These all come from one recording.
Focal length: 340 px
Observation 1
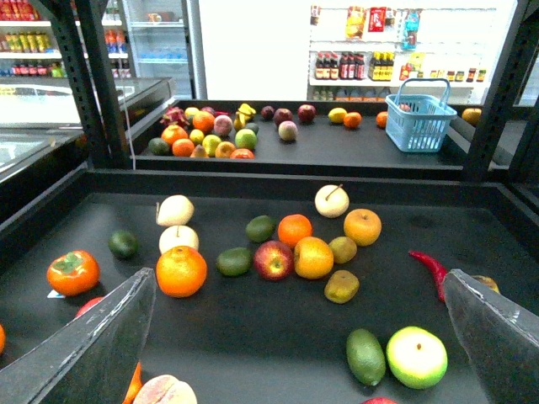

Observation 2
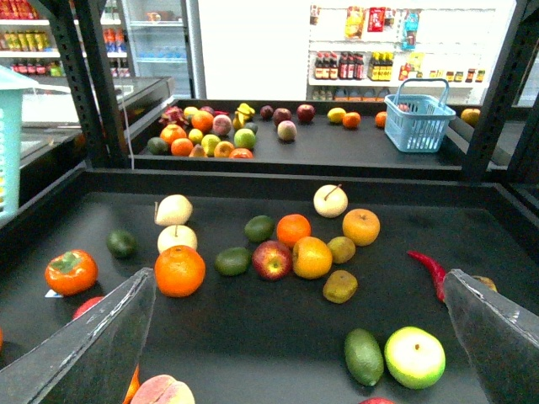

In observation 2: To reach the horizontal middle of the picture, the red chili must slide left.
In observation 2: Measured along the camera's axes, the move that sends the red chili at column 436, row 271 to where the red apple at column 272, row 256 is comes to 34.5 cm to the left, 3.5 cm up and 1.3 cm back.
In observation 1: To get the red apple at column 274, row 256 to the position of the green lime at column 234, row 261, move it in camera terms 8.2 cm to the left, 1.2 cm down and 0.8 cm forward.
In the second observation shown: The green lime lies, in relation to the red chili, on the left side of it in the image.
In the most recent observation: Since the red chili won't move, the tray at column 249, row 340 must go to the right in the image to meet it.
